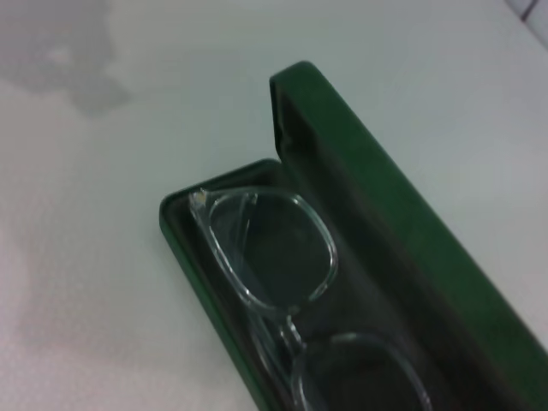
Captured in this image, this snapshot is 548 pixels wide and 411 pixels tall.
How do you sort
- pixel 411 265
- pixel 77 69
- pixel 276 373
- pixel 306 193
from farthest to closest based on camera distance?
pixel 77 69 > pixel 306 193 > pixel 276 373 > pixel 411 265

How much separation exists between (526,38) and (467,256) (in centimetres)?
25.8

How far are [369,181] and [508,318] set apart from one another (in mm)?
61

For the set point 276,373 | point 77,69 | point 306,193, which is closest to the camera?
point 276,373

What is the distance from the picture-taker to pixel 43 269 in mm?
220

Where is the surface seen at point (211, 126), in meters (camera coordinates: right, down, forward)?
(-0.036, -0.043, 0.273)

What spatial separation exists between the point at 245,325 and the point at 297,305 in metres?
0.025

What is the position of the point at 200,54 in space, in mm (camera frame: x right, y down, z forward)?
(-45, -88, 299)

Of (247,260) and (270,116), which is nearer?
(247,260)

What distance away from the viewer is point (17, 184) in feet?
0.777

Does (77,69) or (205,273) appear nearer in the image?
(205,273)

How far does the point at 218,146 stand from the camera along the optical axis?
267 mm

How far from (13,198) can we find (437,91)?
0.242m

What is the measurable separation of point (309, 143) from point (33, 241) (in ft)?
0.414

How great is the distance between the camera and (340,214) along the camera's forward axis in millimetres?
219

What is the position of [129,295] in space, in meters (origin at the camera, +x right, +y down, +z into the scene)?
(-0.064, 0.038, 0.221)

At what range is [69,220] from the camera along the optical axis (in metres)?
0.233

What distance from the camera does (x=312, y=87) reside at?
0.191m

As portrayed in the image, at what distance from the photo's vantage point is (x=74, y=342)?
0.681ft

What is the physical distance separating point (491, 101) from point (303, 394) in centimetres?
22.2

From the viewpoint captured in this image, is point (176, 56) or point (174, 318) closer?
point (174, 318)

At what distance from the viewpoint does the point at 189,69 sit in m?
0.291

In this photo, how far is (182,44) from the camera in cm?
30.2
